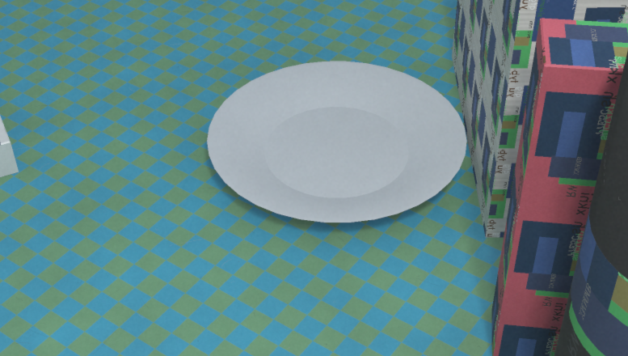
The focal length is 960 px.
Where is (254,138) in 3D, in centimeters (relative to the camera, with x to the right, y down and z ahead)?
(-4.1, -2.7, 65.7)

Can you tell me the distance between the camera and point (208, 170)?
644 mm

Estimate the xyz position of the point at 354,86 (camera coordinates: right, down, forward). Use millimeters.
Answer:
(29, -66, 696)

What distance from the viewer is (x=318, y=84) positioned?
0.697 meters

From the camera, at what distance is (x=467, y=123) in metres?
0.663

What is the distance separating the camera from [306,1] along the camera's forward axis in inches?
31.85

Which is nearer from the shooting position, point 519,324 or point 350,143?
point 519,324

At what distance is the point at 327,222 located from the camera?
0.579 meters

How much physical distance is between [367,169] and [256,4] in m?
0.234

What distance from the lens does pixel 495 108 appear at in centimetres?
55.4

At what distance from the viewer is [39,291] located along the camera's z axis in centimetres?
56.3

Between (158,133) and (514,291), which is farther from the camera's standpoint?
(158,133)

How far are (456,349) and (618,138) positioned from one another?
21.8cm

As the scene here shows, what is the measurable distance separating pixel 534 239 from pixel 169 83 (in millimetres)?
352

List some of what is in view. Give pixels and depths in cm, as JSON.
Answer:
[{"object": "plate", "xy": [336, 141], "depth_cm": 65.9}, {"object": "box", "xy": [554, 182], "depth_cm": 43.4}]

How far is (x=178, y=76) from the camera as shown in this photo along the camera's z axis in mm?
727

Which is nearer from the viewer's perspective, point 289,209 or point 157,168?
point 289,209

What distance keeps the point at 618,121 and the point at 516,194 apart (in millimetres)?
128
